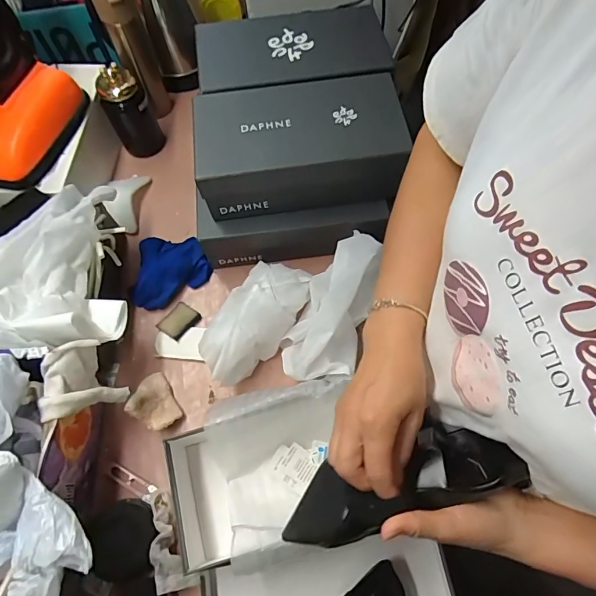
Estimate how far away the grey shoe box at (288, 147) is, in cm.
61.6
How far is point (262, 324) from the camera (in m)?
0.582
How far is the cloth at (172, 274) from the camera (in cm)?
68.4
